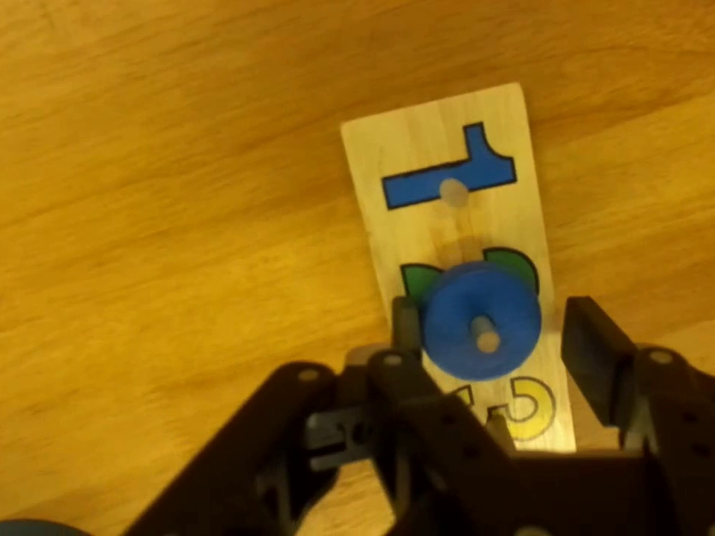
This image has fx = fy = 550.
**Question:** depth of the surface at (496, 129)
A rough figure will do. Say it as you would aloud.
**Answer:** Six inches

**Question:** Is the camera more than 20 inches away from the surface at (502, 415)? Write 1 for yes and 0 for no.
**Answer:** 0

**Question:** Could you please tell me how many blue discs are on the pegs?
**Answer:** There is one blue disc.

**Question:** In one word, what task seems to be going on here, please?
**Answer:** Stacking

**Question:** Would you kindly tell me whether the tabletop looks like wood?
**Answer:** Yes, it does.

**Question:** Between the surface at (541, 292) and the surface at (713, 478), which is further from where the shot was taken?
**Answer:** The surface at (541, 292)

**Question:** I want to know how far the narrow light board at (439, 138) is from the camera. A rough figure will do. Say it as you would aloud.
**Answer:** Six inches

